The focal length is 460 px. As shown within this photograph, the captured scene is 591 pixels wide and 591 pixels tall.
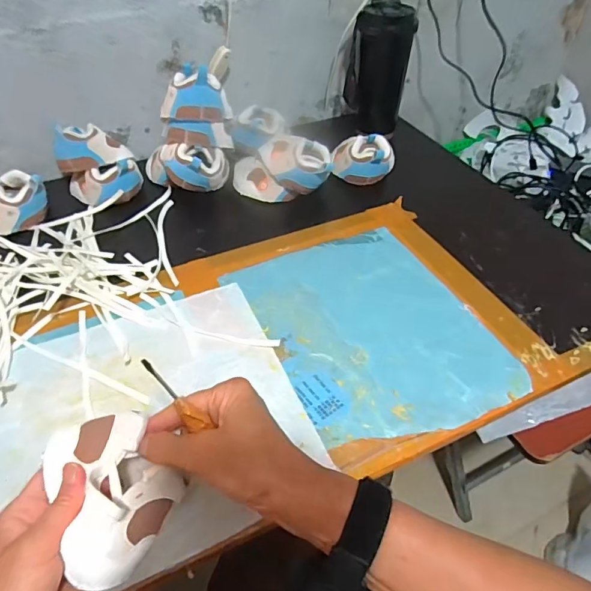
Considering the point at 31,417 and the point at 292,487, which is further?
the point at 31,417

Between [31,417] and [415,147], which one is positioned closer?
[31,417]

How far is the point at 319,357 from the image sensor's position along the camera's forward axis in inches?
18.02

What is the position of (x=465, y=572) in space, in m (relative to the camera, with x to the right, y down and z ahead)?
(0.089, 0.145, 0.244)

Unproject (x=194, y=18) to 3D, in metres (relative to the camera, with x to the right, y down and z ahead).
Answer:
(-0.143, -0.391, 0.657)

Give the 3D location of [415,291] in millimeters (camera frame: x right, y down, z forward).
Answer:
(134, -4, 517)

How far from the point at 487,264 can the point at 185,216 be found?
1.300ft

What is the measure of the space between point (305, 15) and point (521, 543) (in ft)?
3.729

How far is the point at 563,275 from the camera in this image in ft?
1.782

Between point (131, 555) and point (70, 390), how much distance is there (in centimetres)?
19.5

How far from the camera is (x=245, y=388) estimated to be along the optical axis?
0.319 meters

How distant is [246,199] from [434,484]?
31.09 inches

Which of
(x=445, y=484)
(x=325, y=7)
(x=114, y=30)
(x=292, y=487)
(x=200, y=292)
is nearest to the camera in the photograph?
(x=292, y=487)

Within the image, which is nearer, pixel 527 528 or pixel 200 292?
pixel 200 292

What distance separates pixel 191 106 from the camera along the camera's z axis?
59.5cm

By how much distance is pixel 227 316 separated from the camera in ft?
1.634

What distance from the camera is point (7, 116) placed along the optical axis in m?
0.640

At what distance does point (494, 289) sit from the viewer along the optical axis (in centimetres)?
53.3

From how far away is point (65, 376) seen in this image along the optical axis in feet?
1.462

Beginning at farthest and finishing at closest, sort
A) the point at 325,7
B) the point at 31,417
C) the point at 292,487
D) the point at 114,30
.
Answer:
the point at 325,7 → the point at 114,30 → the point at 31,417 → the point at 292,487

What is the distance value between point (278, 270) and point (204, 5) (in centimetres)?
40.4

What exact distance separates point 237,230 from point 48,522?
1.328 feet

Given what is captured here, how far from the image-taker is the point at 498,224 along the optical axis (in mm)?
623
